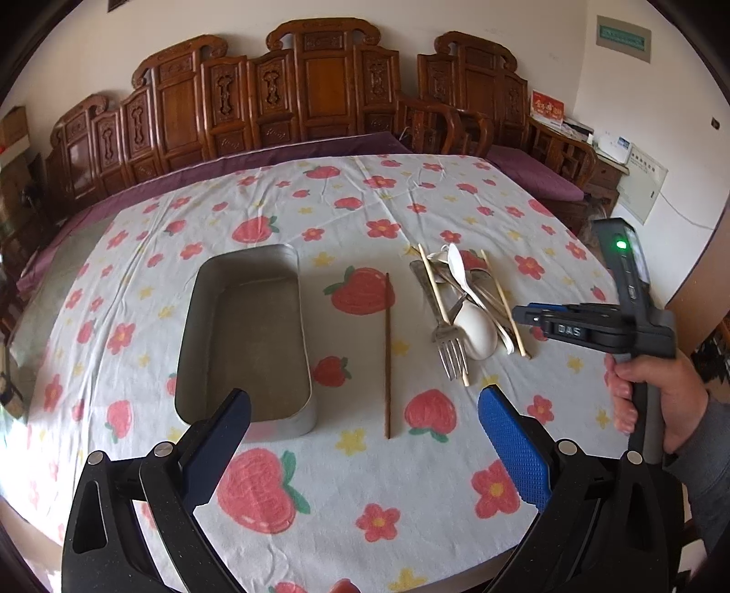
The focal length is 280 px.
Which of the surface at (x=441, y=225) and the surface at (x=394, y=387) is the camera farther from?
The surface at (x=441, y=225).
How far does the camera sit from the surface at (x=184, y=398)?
Roughly 19.8 centimeters.
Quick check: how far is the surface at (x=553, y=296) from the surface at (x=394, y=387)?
Roughly 28.2 centimeters.
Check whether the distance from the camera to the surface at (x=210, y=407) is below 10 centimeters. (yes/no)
No.
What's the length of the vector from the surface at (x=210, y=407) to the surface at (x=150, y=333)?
Roughly 15.4 centimeters.
